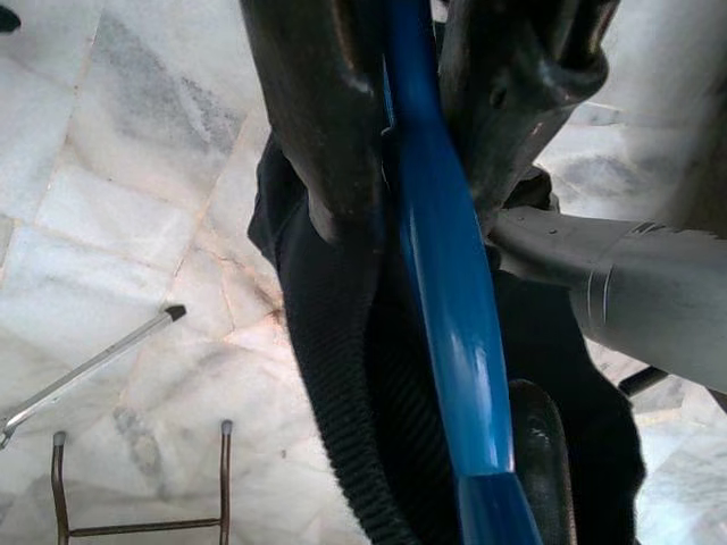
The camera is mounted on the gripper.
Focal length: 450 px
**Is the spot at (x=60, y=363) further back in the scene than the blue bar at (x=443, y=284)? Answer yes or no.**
yes

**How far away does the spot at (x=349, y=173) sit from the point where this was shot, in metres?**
About 0.069 metres.

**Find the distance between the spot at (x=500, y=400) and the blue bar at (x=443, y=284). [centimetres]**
About 1.8 centimetres.

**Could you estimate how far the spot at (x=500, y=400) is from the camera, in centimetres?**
Somewhere near 6.4 centimetres.

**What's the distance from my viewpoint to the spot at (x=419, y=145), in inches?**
The camera is 2.6 inches from the spot at (x=419, y=145).

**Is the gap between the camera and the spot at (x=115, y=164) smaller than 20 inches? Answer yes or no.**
no

